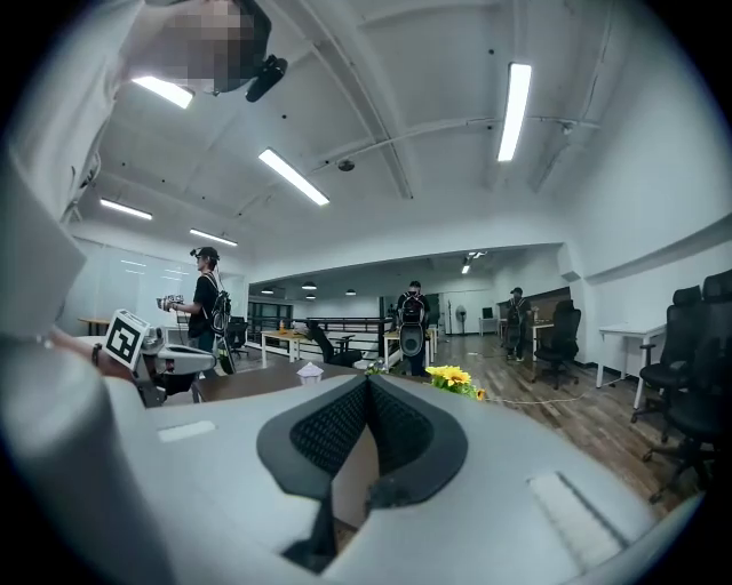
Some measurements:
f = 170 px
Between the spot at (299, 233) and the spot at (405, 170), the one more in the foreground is the spot at (405, 170).
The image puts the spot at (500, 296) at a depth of 4.7 meters.
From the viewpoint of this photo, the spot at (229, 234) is 4.4 meters away.
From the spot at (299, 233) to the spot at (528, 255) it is 5.9 meters.
